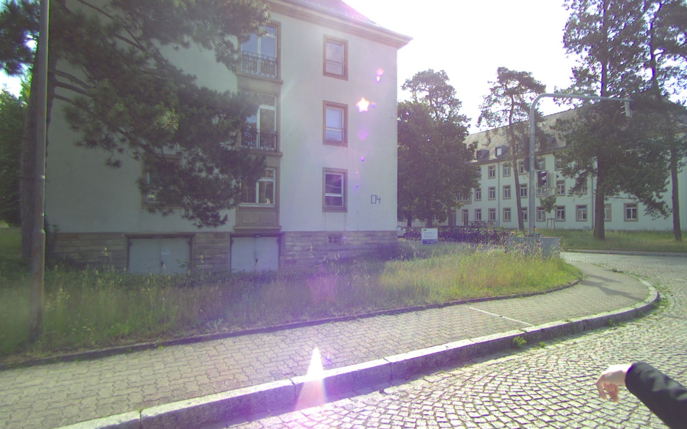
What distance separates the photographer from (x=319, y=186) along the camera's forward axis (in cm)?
2044

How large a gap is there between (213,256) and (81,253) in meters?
4.91

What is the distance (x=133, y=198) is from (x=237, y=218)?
4337mm

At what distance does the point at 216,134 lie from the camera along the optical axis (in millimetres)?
9305

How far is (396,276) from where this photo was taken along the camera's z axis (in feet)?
29.0

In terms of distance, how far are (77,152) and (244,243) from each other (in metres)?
7.55

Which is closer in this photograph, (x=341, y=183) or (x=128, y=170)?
(x=128, y=170)

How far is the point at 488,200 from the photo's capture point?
65652mm

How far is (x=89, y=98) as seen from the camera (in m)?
6.96

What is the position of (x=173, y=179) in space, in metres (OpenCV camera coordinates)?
(-4.35, -0.87, 10.04)

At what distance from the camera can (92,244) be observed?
15.5m

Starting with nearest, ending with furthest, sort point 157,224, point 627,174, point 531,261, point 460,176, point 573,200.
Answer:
point 531,261, point 157,224, point 627,174, point 460,176, point 573,200

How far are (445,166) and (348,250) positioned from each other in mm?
15534

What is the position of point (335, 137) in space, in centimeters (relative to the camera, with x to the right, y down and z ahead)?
(-44, -401, 2114)

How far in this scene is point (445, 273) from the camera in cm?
850

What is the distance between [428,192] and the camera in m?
37.6

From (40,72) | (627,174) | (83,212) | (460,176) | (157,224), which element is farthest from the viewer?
(460,176)

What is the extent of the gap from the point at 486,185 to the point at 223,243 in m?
56.9

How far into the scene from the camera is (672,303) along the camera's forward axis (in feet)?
25.4

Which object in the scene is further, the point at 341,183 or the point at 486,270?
the point at 341,183

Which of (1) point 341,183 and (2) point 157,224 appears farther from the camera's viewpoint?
(1) point 341,183

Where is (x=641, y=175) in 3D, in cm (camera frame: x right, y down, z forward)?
(1683, -211, 2164)

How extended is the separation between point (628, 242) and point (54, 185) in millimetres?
29698
